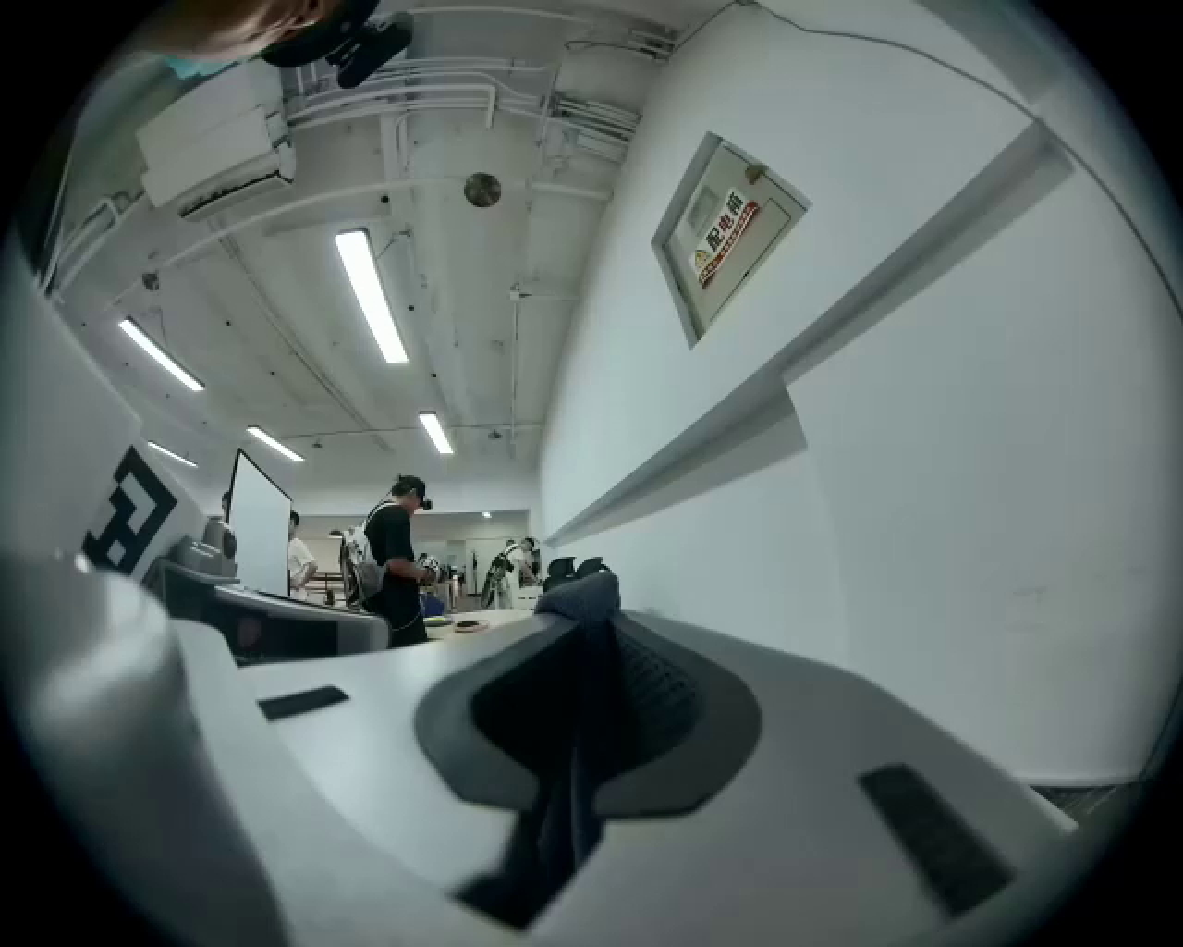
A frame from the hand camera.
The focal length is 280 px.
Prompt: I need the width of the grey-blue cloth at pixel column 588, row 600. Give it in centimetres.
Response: About 1.8 centimetres

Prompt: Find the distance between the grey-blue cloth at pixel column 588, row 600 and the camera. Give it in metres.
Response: About 0.101 metres

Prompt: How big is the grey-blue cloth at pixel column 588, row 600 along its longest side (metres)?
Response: About 0.027 metres

